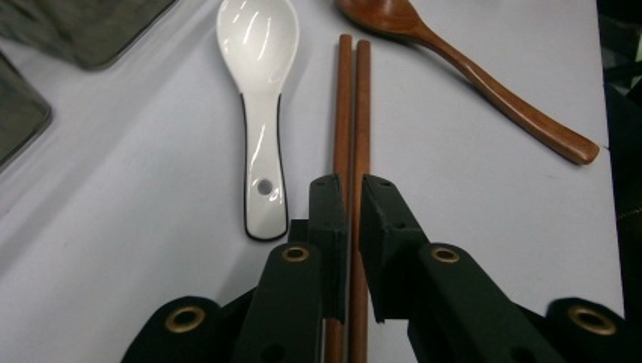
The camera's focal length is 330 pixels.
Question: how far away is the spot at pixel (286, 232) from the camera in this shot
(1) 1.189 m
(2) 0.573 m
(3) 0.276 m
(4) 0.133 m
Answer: 4

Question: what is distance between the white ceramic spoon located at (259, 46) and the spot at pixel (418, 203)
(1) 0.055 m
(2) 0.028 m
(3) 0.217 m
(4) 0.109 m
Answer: 4

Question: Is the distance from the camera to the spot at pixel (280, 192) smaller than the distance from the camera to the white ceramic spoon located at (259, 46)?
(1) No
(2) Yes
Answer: 2

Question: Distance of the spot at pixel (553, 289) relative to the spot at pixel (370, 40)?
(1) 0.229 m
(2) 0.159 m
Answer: 2

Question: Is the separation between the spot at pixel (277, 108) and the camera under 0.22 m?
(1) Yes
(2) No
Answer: 1

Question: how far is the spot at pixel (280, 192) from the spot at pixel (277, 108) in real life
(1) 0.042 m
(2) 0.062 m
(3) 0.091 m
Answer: 1

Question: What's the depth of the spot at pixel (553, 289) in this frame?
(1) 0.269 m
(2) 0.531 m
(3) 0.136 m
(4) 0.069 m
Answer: 3

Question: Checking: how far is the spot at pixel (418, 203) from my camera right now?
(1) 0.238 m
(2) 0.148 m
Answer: 2

